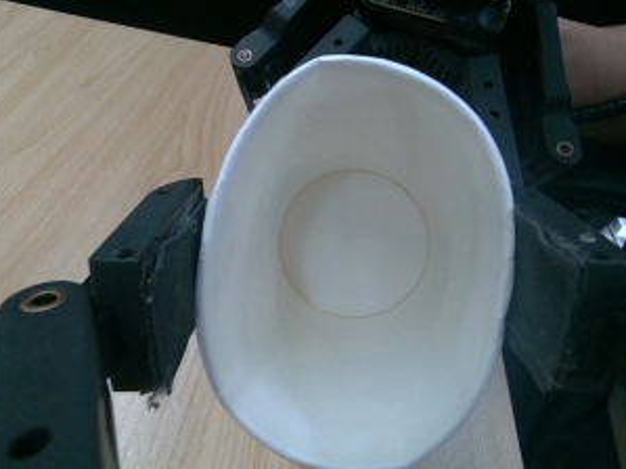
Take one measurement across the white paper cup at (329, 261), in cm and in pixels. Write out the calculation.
Actual size ~ 6.2 cm
Edges: (202, 261), (511, 261)
Size in pixels = 511 - 202 = 309 px
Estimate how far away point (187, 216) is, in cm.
8.9
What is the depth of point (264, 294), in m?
0.12
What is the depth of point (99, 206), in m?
0.29
